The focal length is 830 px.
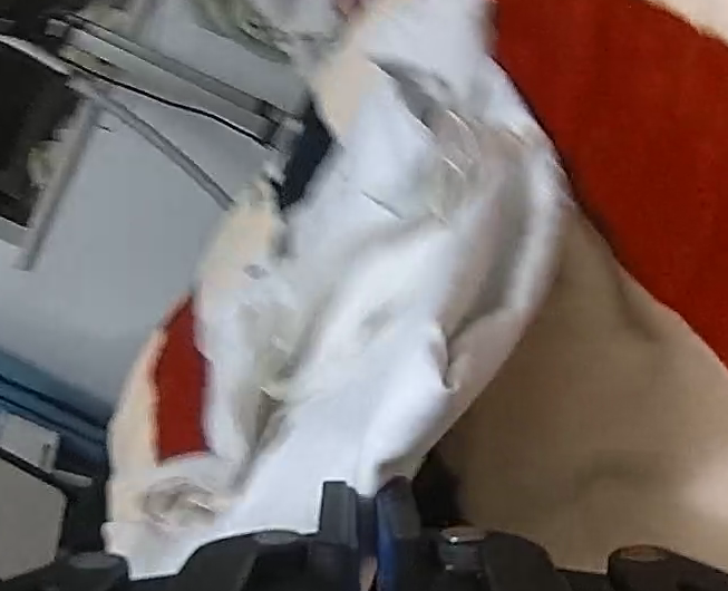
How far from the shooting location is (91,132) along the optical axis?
1.779 metres

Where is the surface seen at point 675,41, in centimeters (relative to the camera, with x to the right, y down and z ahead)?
(12.4, -10.1, 30.3)

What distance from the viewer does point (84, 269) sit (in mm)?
1949

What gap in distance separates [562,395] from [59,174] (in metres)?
1.761

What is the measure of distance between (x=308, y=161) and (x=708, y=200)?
1.345 feet

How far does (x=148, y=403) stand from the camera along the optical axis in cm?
71.3

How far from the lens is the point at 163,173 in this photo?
183.7 centimetres

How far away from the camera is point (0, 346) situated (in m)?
2.014

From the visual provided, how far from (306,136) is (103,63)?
95.3 cm

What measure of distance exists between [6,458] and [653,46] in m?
1.568

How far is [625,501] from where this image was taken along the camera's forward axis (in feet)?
0.729

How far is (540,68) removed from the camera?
38.2 centimetres

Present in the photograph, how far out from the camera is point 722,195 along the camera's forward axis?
0.810ft

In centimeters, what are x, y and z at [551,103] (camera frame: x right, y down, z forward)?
(8.4, -8.7, 36.0)

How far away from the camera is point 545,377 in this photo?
0.889 ft

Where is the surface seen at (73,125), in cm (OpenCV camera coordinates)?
(-66.5, -39.0, 178.5)
